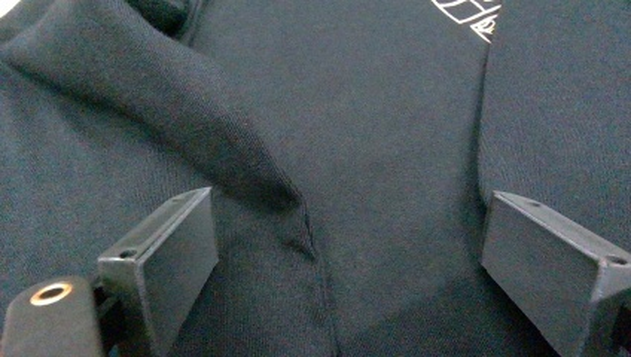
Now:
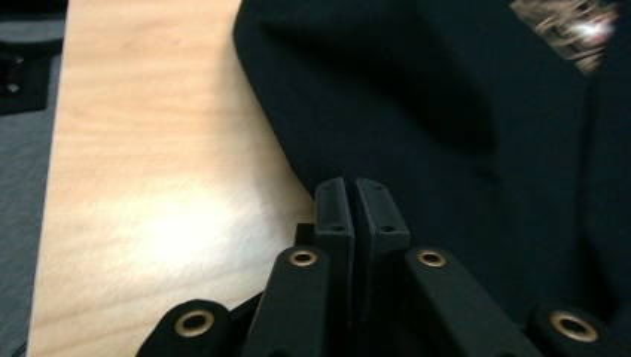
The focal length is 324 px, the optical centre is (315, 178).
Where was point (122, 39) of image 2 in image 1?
out of view
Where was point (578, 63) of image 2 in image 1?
[475, 25]
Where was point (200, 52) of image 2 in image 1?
out of view
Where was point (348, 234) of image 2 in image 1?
on the gripper
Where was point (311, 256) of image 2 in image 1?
on the gripper
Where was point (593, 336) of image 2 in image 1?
on the gripper
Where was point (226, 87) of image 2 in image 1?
out of view
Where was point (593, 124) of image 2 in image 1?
[486, 115]
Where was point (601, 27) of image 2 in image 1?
out of view
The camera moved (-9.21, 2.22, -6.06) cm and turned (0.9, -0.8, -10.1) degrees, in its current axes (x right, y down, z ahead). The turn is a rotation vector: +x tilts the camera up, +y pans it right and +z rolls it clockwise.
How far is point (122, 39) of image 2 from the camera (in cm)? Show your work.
Same point in image 1: out of view, so can't triangulate
Depth by eye ≈ 19.6 cm
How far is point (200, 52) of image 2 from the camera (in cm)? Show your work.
Same point in image 1: out of view, so can't triangulate
Depth by eye ≈ 20.0 cm
